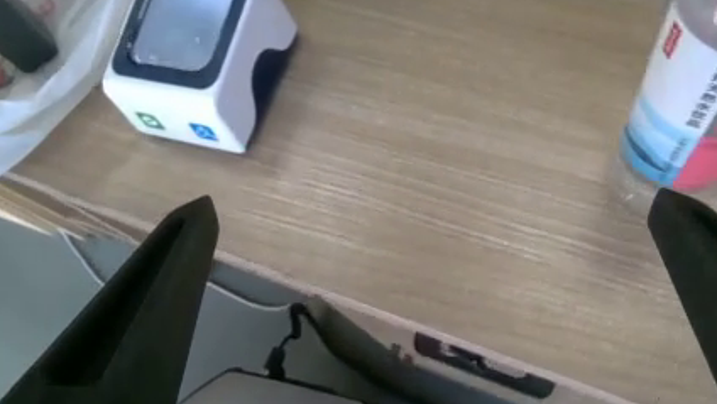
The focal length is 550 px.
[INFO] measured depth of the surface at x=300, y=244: 36.9 centimeters.
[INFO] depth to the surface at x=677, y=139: 23.7 centimeters.
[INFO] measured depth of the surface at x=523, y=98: 38.0 centimeters.
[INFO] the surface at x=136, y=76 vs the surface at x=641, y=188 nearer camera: The surface at x=641, y=188.
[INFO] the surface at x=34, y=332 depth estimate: 119.9 centimeters.
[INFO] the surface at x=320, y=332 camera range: 104.9 centimeters.
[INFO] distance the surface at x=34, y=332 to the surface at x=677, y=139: 130.8 centimeters.
